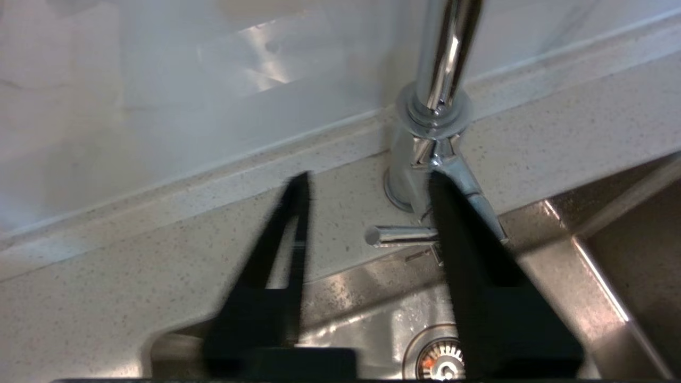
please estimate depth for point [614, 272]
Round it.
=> Roughly 42 cm.
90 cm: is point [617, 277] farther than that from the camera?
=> no
